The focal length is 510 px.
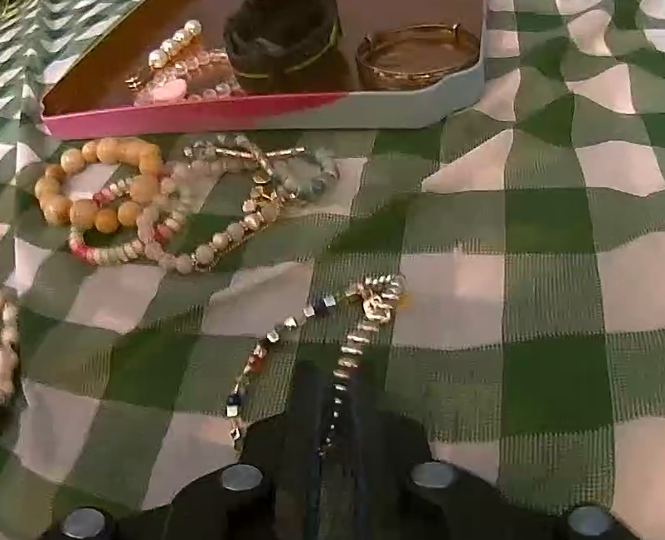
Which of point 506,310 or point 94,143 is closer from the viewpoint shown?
point 506,310

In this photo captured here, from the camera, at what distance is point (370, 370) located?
0.13m

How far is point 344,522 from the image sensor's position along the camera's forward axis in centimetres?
10.8

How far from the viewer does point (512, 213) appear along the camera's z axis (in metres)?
0.15

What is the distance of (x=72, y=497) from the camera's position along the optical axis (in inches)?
4.77

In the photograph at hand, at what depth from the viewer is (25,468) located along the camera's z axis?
0.425 ft

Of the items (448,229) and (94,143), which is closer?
(448,229)

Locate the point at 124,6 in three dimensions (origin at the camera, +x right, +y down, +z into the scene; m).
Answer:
(-0.186, -0.233, 0.383)

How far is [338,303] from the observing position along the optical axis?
0.15 meters

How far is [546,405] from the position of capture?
0.366ft

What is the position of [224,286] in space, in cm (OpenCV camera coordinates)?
(-3.5, 0.5, 16.2)

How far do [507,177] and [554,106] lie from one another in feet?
0.16

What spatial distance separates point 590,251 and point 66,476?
16.6 cm

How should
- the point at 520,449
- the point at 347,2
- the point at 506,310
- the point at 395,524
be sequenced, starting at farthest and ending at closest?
the point at 347,2
the point at 506,310
the point at 520,449
the point at 395,524

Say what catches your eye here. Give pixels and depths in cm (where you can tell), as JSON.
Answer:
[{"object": "gold bangle", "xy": [418, 55]}, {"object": "black watch", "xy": [281, 22], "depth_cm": 23.3}, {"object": "silver chain bracelet", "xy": [327, 320]}]

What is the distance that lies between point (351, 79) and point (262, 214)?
94 mm

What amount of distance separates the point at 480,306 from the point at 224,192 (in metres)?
0.11

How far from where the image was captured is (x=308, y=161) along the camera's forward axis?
192mm
